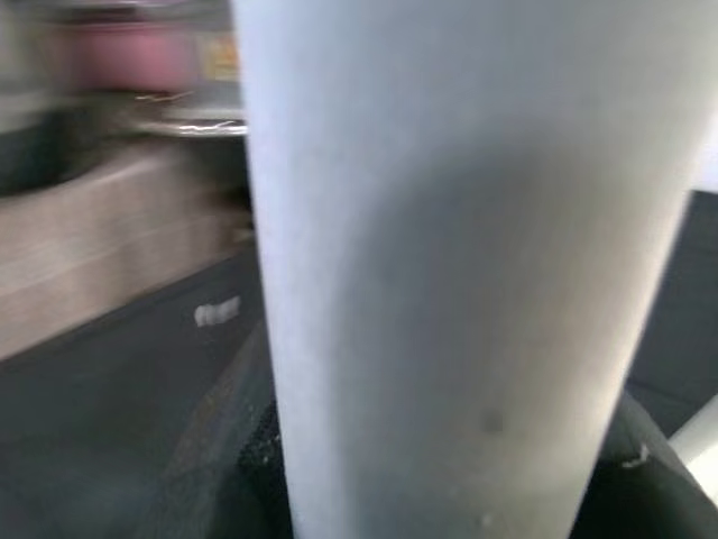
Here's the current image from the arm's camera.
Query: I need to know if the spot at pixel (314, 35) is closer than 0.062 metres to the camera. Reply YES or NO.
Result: YES.
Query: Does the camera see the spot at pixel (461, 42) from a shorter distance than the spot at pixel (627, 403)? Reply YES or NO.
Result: YES.
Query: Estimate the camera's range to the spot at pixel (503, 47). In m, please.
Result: Along the camera's viewing axis, the spot at pixel (503, 47) is 0.037 metres out.
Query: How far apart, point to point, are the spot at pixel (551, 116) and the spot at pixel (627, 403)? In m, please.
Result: The 3D distance between the spot at pixel (551, 116) and the spot at pixel (627, 403) comes to 0.048 metres.
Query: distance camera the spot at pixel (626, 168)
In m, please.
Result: The spot at pixel (626, 168) appears at a camera distance of 0.041 metres.
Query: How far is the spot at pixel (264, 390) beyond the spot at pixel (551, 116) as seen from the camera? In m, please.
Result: With the spot at pixel (551, 116) set to zero depth, the spot at pixel (264, 390) sits at 0.025 metres.
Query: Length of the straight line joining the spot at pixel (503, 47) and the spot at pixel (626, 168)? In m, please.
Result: Going straight from the spot at pixel (503, 47) to the spot at pixel (626, 168) covers 0.016 metres.
